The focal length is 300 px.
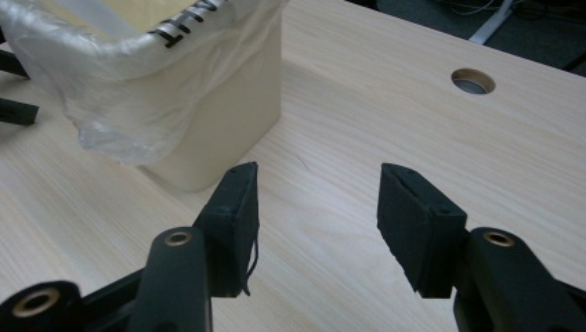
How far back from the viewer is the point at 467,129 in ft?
1.011

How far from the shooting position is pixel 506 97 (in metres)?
0.337

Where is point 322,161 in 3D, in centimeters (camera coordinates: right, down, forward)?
(2.9, -0.4, 28.7)

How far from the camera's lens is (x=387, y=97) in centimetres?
33.9

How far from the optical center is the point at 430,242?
7.2 centimetres

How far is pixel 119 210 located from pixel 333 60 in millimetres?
294

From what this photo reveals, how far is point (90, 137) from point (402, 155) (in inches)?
10.20

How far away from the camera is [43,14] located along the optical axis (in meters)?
0.162

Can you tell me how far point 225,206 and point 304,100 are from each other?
0.279m

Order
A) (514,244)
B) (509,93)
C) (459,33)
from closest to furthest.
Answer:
1. (514,244)
2. (509,93)
3. (459,33)

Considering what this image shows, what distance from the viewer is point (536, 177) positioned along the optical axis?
0.892 feet

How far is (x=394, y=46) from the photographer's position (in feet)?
1.308

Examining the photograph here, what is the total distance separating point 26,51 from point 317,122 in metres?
0.231

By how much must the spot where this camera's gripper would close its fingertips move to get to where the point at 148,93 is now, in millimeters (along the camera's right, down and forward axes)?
(-90, -47, 56)

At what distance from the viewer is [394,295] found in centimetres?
21.4

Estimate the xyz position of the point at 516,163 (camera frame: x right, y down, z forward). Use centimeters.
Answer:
(21.1, -0.2, 28.1)

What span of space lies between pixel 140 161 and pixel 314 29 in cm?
32.2

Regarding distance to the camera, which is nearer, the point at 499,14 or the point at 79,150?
the point at 79,150

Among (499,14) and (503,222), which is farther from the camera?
(499,14)

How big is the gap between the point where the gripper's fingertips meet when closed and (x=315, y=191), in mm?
156

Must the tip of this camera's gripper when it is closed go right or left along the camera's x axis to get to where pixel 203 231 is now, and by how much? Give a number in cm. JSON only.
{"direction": "left", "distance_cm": 3.0}

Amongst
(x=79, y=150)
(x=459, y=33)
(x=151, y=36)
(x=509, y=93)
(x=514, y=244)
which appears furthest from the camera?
(x=459, y=33)

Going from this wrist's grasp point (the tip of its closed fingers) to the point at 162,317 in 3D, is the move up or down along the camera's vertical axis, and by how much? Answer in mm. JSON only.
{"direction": "down", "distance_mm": 18}

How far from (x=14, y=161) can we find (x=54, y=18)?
0.212 metres

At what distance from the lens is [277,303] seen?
0.696 ft

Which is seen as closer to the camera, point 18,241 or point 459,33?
point 18,241

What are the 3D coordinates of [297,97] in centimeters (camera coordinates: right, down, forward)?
(0.6, -7.7, 34.1)
